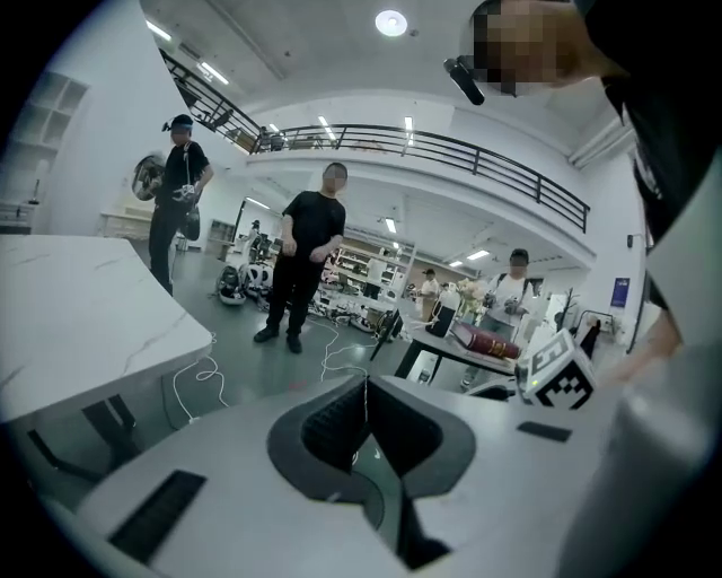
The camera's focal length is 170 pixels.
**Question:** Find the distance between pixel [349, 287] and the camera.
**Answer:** 3.11 metres

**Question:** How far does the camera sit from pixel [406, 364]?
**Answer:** 0.58 metres

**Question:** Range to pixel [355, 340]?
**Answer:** 2.11 metres

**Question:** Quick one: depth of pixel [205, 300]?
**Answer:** 1.57 metres

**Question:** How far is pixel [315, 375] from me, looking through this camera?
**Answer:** 1.21 metres

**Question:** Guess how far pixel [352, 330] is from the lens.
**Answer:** 2.41 metres

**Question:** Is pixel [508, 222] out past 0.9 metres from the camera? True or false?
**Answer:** true

